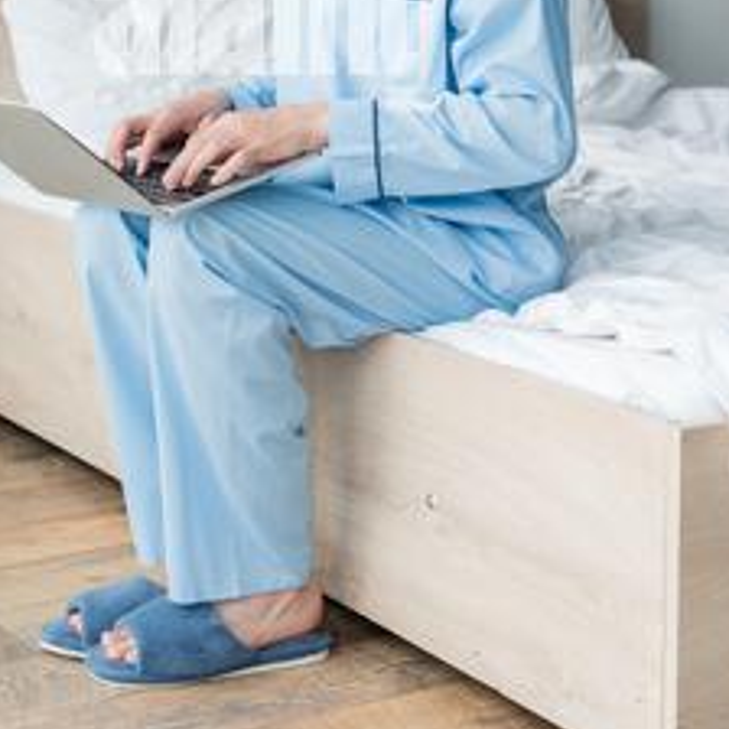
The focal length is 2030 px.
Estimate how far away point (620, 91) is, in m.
3.160
